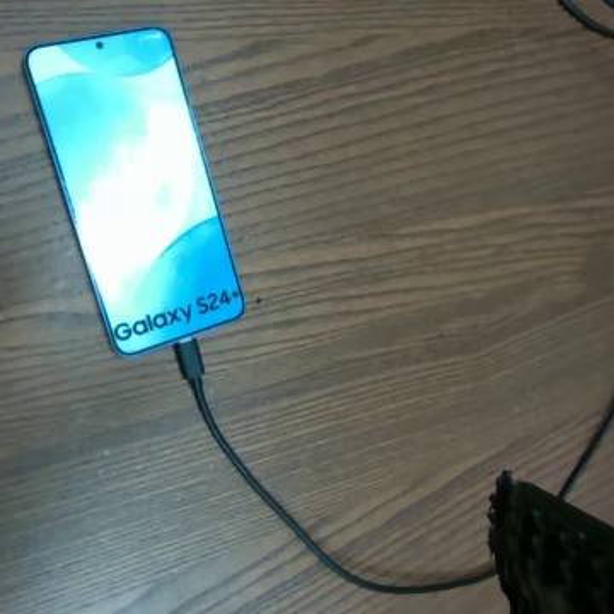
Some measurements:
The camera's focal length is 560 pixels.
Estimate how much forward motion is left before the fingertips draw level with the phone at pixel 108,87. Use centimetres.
~22.3 cm.
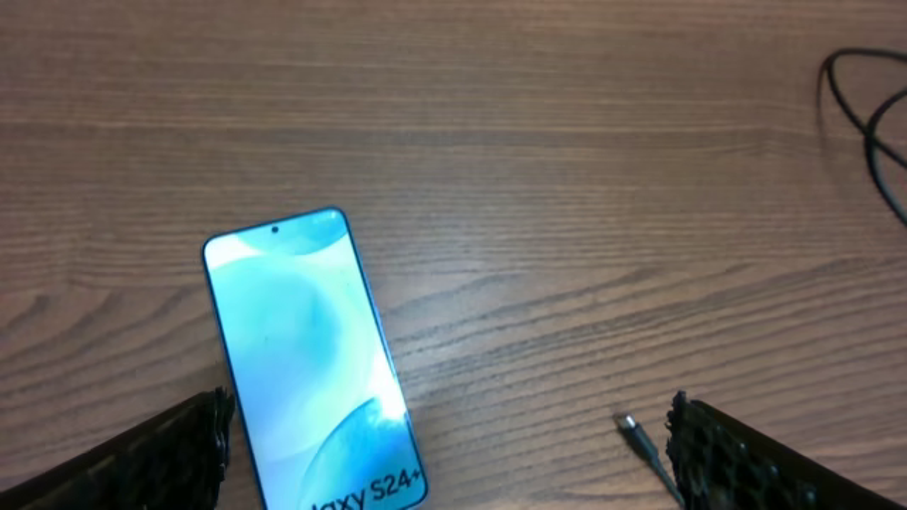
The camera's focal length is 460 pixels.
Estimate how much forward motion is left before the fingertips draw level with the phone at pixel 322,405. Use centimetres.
~9.8 cm.
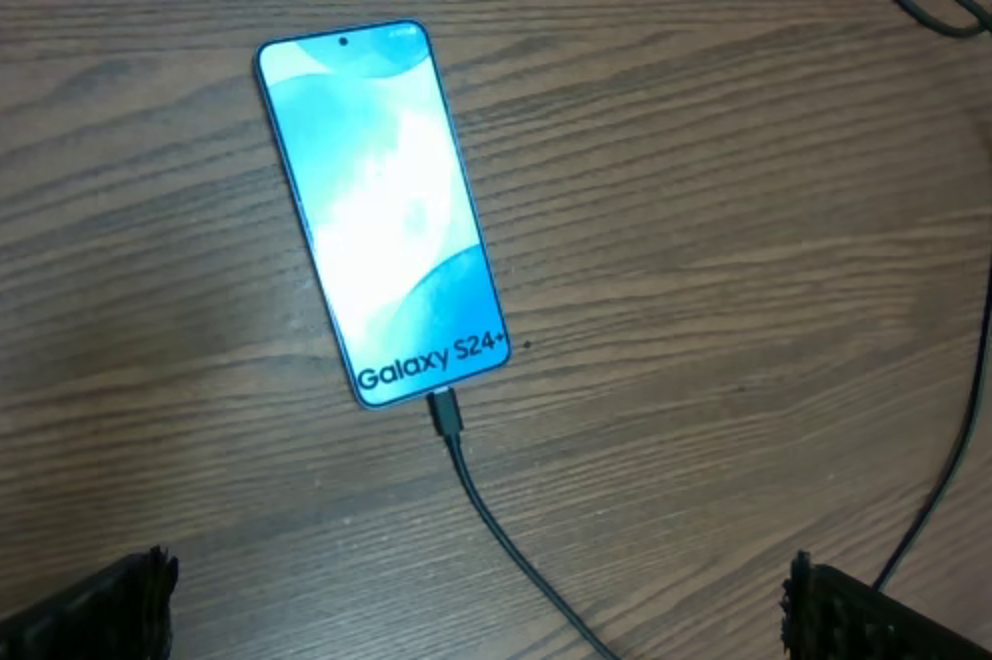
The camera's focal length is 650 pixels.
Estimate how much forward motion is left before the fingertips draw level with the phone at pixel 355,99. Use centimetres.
~22.3 cm.
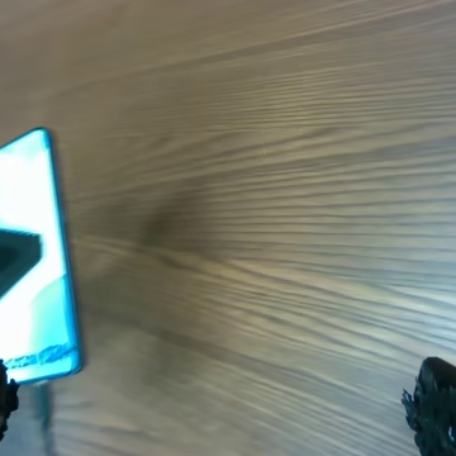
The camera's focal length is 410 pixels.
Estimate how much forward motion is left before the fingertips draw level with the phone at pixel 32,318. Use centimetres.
~13.3 cm.
